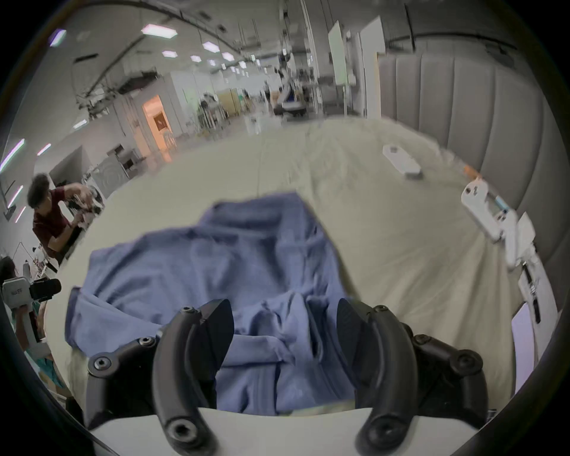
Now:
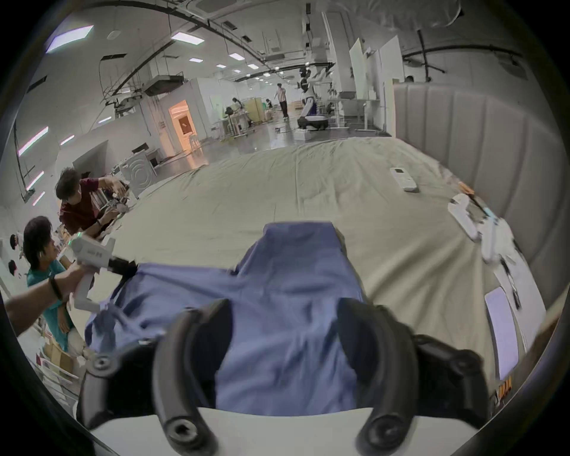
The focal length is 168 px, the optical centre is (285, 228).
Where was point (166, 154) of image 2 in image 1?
[142, 154]
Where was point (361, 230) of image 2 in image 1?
[353, 238]
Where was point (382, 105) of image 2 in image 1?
[363, 90]
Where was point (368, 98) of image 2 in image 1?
[347, 83]
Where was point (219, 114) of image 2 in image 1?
[194, 108]
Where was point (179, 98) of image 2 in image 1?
[153, 94]
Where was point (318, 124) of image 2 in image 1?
[295, 111]
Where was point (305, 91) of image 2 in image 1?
[282, 78]
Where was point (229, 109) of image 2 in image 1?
[203, 102]
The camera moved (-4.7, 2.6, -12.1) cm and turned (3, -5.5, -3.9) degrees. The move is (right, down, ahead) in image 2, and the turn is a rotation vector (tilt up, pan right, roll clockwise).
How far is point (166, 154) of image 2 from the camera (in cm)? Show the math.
Same point in image 1: (142, 154)
Lens distortion: too large to triangulate
Estimated depth ≈ 557.5 cm
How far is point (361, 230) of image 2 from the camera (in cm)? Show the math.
Same point in image 1: (353, 238)
Lens distortion: small
With the camera's turn undone = (353, 238) rotated by (-3, 5.5, 3.9) degrees = (372, 253)
Disparity in y = 253 − 230 = 23 px
Pixels from centre = 253 − 228 = 25 px
Depth = (focal length × move down − pixels from centre × move ahead) ÷ disparity = (168 × 2.6 − 25 × (-12.1)) ÷ 23 = (436.8 − (-302.5)) ÷ 23 = 739.3 ÷ 23 = 32.1 cm
